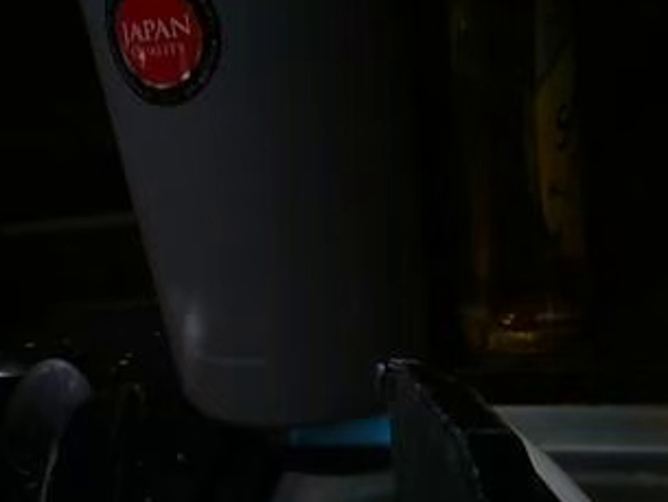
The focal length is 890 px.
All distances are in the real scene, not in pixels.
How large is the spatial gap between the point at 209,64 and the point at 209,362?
121 millimetres

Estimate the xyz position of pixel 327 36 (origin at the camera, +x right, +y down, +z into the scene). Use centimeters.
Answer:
(-0.3, -7.4, 30.0)

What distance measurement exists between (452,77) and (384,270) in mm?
78

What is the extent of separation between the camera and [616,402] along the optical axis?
0.347m

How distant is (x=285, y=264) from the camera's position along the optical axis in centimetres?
32.2

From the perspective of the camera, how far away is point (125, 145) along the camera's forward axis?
326mm

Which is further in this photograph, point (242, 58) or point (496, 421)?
point (242, 58)

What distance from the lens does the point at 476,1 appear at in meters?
0.334

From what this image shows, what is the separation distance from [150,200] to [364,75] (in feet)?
0.305

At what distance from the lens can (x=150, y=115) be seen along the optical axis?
0.307 metres

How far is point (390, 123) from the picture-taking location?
32.6 cm

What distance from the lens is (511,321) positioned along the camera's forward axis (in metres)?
0.376

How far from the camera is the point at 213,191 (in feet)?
1.023

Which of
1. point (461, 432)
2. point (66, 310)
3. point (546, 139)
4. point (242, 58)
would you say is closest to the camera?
point (461, 432)

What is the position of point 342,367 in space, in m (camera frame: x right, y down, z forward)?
(0.002, 0.044, 0.340)

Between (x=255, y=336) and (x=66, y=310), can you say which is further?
(x=66, y=310)

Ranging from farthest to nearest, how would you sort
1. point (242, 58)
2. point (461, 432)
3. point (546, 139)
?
point (546, 139) → point (242, 58) → point (461, 432)

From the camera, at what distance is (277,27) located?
292 mm

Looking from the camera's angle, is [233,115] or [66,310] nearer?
[233,115]

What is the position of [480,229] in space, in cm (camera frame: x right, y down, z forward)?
(5.7, -1.0, 36.4)

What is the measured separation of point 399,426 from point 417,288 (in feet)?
0.826

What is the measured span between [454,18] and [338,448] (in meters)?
0.172

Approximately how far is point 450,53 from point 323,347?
121 millimetres
